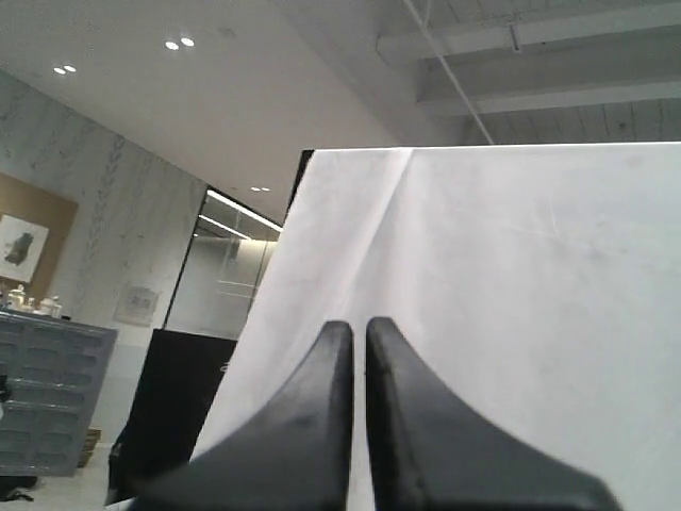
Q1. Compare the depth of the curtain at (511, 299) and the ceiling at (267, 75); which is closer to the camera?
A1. the curtain

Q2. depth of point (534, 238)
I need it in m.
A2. roughly 0.910 m

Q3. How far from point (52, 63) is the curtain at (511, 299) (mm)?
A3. roughly 4095 mm

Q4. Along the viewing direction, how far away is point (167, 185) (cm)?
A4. roughly 547.3 cm

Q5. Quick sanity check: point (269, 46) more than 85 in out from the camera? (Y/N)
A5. Y

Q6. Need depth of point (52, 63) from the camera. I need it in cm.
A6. roughly 391.0 cm

